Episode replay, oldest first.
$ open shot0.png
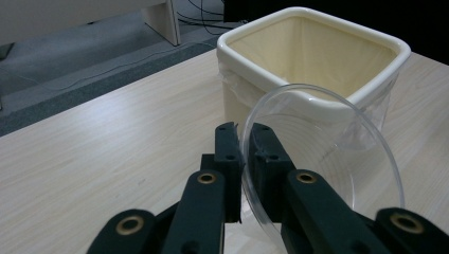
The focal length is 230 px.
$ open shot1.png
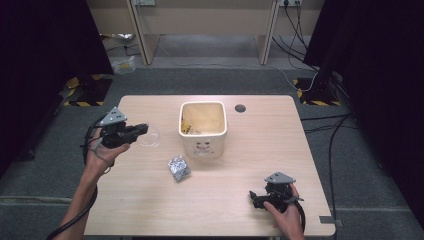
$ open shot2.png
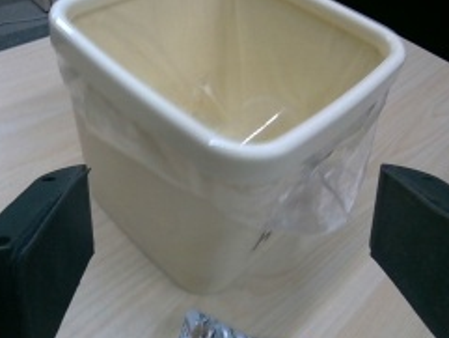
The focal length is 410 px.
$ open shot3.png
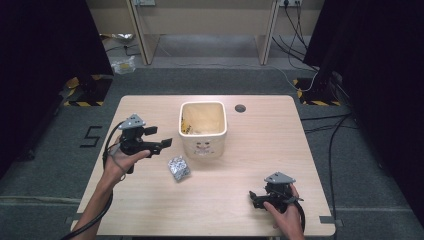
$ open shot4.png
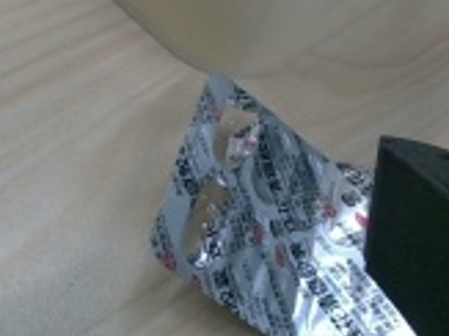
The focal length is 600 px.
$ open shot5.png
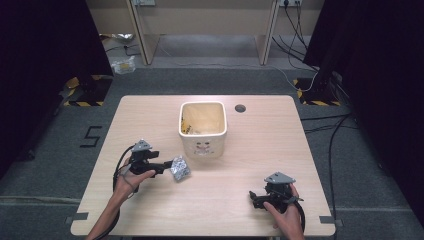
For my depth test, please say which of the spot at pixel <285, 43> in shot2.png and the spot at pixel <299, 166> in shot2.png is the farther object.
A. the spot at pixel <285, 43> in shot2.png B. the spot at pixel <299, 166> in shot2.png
A
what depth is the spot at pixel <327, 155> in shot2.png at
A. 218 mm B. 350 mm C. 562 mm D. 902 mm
A
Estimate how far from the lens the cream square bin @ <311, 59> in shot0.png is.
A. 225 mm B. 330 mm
B
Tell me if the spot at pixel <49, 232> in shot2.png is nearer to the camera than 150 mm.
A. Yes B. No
A
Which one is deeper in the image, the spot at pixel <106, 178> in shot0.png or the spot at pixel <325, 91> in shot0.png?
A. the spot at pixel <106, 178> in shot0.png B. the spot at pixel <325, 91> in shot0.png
A
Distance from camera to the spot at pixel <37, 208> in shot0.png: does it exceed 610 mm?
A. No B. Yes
A
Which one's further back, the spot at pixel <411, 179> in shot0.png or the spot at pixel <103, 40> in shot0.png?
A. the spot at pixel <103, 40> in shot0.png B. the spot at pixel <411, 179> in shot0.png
A
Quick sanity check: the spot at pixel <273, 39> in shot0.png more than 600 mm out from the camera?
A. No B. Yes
A
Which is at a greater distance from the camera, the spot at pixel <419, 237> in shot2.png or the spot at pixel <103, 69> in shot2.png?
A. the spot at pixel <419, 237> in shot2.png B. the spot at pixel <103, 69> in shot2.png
B
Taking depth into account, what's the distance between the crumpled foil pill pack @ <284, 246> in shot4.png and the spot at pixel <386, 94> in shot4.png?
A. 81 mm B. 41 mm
A
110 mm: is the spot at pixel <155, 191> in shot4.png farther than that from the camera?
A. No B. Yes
B
